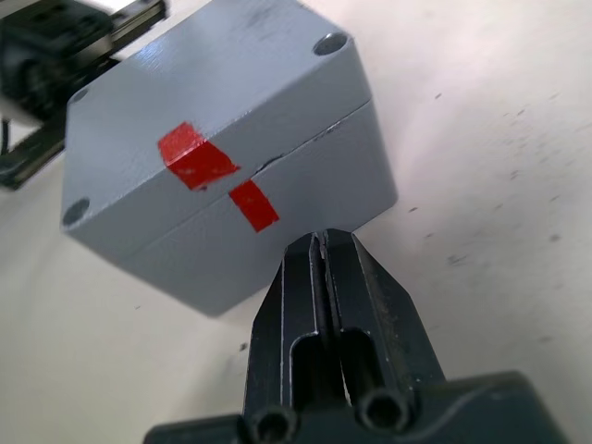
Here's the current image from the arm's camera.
| the spot at (442, 296)/the spot at (410, 317) closer to camera | the spot at (410, 317) |
| the spot at (402, 229) vs the spot at (336, 79) nearer | the spot at (336, 79) |
| the lid at (208, 93) depth estimate | 7.8 cm |
| camera depth of the spot at (230, 217) | 8.7 cm |
| estimated depth of the spot at (77, 114) | 10.4 cm |
| the spot at (314, 196) distance from viewpoint | 9.1 cm |
| the lid at (208, 93) to the spot at (410, 317) dist | 6.1 cm |
